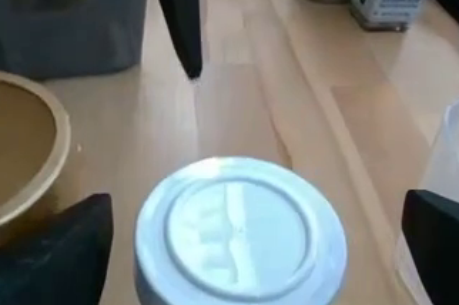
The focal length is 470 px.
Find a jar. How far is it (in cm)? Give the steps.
Pixel: (240, 244)
Endpoints: (134, 272), (345, 272)
Size in pixels = 345 − 134 = 211 px
True size ≈ 4.2 cm
Distance = focal length × true size / size in pixels = 470 × 4.2 / 211 = 9.4 cm
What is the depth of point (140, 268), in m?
0.09
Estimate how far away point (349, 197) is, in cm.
24.9
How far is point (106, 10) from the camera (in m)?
0.27
